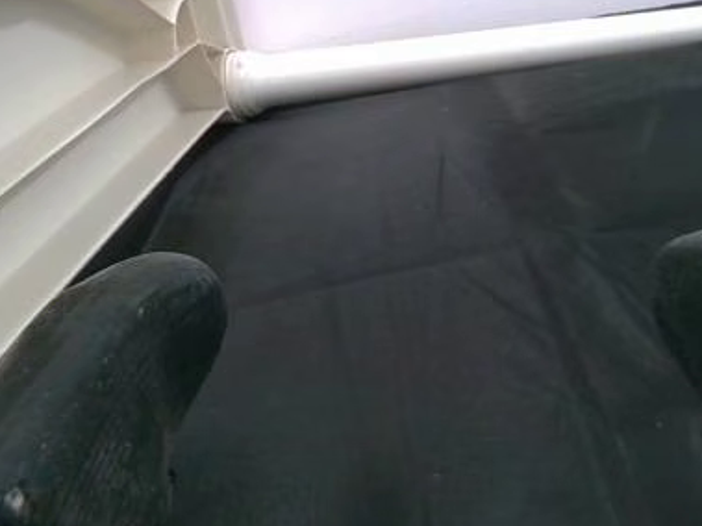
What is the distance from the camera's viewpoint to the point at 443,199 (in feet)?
1.17

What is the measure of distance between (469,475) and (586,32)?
377 millimetres

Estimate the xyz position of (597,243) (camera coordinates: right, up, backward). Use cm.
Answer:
(9.7, 0.8, -29.0)

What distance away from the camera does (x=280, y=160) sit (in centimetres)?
45.2

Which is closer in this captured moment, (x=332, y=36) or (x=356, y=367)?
(x=356, y=367)

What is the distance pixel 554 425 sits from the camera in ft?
0.67

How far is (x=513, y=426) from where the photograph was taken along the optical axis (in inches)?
8.15

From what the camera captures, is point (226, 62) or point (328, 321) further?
point (226, 62)

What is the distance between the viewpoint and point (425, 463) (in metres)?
0.20

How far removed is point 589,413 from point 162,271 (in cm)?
15.1

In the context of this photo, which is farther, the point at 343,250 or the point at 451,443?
the point at 343,250

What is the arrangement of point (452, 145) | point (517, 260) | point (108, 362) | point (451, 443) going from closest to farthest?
point (108, 362)
point (451, 443)
point (517, 260)
point (452, 145)

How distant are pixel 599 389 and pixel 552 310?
0.05 metres

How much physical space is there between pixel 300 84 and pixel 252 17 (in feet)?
0.27

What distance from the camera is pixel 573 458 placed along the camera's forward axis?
191mm

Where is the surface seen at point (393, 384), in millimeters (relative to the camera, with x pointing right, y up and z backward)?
(14, -38, -238)

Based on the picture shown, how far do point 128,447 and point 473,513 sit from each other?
127mm

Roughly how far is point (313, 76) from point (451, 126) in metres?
0.10

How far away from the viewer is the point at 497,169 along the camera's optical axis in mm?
377

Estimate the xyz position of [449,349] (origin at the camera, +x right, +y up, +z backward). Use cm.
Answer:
(3.3, -2.8, -24.7)

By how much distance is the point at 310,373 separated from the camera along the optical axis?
253mm

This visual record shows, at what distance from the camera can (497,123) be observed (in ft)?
1.45

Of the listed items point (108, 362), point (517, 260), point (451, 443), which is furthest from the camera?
point (517, 260)
